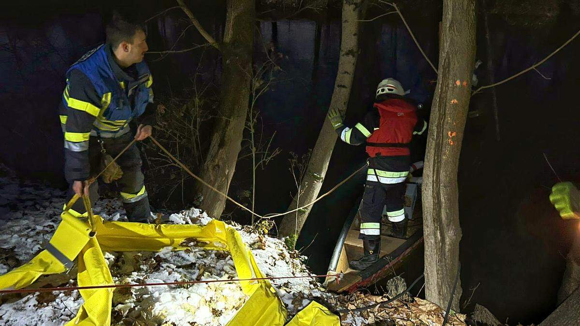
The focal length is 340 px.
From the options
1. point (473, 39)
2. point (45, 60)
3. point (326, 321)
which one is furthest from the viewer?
point (45, 60)

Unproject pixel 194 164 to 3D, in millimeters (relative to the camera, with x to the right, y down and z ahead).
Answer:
(-1575, 32, 5551)

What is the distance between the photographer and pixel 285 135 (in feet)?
22.2

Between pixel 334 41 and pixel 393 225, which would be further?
pixel 334 41

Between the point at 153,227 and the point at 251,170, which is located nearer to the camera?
the point at 153,227

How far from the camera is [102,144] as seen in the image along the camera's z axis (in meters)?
3.41

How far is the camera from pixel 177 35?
571 cm

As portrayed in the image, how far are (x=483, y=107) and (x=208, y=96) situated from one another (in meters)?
5.39

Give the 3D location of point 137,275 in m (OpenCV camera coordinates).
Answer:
(-1.49, 1.09, 3.29)

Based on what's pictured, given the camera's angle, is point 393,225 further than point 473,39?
Yes

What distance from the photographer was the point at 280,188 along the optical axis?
6938mm

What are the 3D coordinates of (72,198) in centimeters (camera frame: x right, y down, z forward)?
(-208, 34, 323)

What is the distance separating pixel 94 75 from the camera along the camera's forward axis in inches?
114

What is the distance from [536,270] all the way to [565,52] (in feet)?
14.3

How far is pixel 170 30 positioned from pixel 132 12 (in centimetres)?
61

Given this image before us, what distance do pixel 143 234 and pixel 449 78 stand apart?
3813 mm

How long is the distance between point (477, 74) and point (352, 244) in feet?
13.8

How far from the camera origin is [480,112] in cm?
672

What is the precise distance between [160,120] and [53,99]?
1.57m

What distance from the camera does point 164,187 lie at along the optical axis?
5.65m

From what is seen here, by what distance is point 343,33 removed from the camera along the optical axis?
16.3 ft

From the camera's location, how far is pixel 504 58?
21.9 feet

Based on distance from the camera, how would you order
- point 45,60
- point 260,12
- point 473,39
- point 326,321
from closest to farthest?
point 326,321, point 473,39, point 45,60, point 260,12
